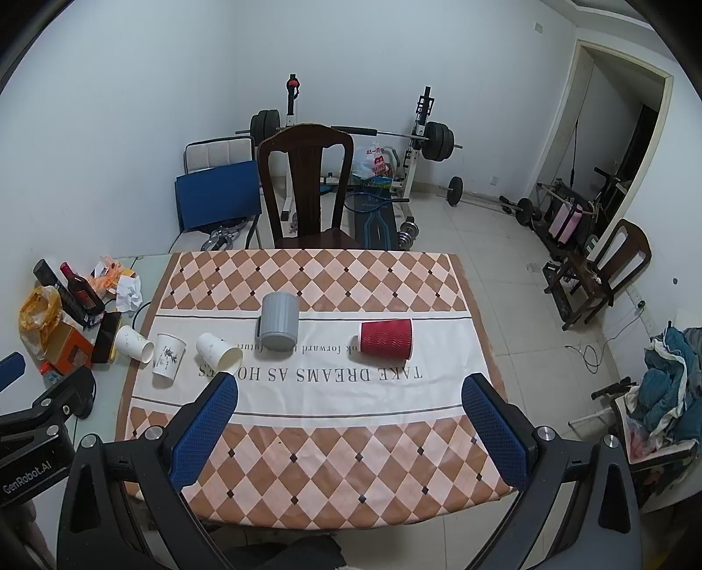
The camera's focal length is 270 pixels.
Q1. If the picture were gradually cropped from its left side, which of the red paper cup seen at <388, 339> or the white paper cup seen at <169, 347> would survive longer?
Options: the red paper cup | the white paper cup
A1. the red paper cup

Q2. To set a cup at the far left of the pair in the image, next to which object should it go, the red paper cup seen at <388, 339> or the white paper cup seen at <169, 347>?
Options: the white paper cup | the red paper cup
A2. the white paper cup

